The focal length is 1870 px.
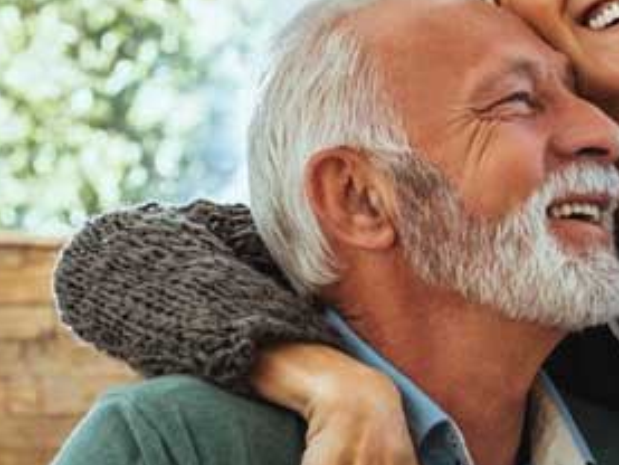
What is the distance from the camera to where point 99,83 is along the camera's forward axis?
424 cm

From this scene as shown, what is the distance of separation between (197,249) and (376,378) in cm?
23

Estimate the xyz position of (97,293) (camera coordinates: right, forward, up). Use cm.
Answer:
(-18, 158, -5)

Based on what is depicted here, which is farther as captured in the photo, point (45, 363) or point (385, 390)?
point (45, 363)

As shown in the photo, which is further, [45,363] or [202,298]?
[45,363]

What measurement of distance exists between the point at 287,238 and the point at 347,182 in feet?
0.26

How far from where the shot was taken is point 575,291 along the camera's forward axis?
1495 mm

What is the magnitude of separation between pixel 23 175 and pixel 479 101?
273cm

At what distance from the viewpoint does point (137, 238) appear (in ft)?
5.35

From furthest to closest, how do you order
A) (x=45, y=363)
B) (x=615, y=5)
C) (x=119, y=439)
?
(x=45, y=363), (x=615, y=5), (x=119, y=439)

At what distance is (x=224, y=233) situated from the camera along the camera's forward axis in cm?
168

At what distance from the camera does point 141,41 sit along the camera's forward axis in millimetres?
4259

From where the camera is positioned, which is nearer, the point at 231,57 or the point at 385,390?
the point at 385,390

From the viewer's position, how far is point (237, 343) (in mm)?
1429

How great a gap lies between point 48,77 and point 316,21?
8.78 ft

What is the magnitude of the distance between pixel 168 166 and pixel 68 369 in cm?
57

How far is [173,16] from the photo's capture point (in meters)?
4.27

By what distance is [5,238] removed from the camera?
396cm

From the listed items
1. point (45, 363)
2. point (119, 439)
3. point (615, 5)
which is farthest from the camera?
point (45, 363)

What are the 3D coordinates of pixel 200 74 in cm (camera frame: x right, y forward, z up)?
(-25, 427, 36)

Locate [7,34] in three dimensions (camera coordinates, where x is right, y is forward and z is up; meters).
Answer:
(-0.67, 4.23, 0.44)

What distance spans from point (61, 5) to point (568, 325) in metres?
2.89

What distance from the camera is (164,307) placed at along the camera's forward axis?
4.93ft
